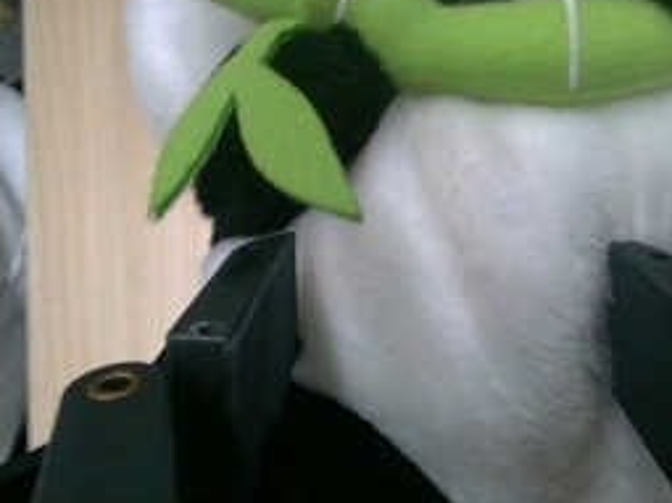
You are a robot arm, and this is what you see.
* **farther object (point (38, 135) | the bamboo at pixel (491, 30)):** point (38, 135)
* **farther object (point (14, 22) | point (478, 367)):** point (14, 22)
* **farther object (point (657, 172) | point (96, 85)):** point (96, 85)
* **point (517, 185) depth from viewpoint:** 92 millimeters
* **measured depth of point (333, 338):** 94 millimeters
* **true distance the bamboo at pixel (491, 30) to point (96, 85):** 184 millimeters
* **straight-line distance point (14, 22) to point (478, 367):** 1344 millimeters
